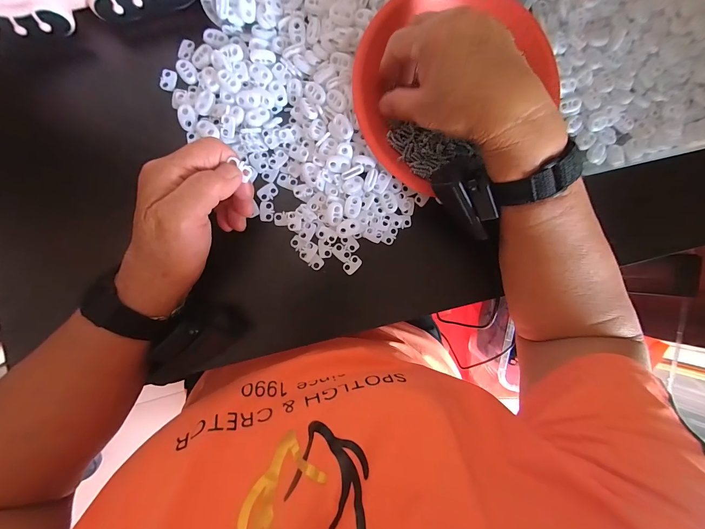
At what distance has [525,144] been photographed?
0.21 metres

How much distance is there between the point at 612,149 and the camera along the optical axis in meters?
0.33

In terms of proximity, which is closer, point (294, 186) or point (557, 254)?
point (557, 254)

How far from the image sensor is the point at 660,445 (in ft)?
0.56

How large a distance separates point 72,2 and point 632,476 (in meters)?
0.51

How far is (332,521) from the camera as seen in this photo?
16.0cm

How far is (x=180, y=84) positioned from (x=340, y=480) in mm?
341

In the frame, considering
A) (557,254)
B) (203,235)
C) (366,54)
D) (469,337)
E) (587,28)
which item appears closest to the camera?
(203,235)

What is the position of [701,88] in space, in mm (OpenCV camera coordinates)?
(382, -192, 334)

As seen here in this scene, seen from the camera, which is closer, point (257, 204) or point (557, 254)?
point (557, 254)

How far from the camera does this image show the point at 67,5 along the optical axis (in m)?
0.25

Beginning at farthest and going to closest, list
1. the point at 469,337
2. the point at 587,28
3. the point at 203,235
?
the point at 469,337 → the point at 587,28 → the point at 203,235

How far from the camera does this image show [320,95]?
0.28 meters

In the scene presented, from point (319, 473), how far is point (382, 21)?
0.35 metres

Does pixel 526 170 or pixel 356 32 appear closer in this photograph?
pixel 526 170

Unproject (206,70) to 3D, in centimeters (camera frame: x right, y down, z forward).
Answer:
(-13.3, -17.6, 27.8)

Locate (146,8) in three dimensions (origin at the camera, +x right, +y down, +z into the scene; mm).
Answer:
(-178, -222, 264)

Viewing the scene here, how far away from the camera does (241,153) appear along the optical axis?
0.920 ft

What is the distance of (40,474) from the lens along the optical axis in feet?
0.70

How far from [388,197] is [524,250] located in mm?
127

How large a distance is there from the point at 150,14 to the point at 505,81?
0.30 m

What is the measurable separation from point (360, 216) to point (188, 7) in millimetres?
240

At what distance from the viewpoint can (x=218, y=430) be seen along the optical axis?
0.20m
